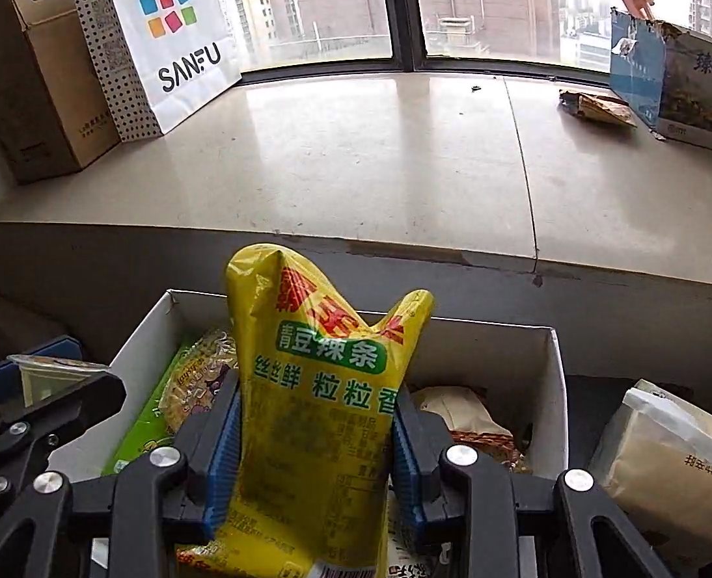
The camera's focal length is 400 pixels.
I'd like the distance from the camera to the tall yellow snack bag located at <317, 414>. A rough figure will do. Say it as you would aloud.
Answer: ninety-six millimetres
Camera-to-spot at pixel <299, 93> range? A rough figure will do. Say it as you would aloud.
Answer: six hundred nine millimetres
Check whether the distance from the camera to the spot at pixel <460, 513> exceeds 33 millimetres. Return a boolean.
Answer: true
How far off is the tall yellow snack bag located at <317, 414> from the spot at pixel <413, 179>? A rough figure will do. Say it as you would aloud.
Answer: two hundred ninety-one millimetres
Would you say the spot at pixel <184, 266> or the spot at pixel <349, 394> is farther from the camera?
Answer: the spot at pixel <184, 266>
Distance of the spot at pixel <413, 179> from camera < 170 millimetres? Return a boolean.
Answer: false
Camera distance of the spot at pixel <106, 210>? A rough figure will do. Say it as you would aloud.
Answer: three hundred ninety-one millimetres
